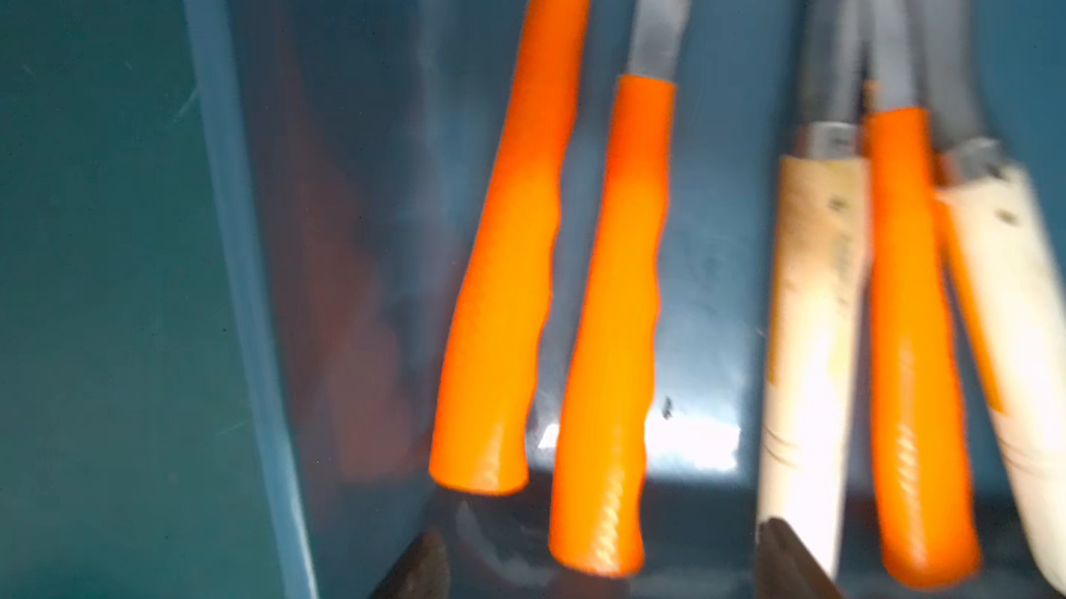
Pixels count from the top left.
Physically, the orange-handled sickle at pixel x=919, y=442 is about 14.3 cm in length.
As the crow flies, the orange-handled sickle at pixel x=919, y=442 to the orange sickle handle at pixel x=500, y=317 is 13.5 cm.
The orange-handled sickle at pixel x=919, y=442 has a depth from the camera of 15.7 cm.
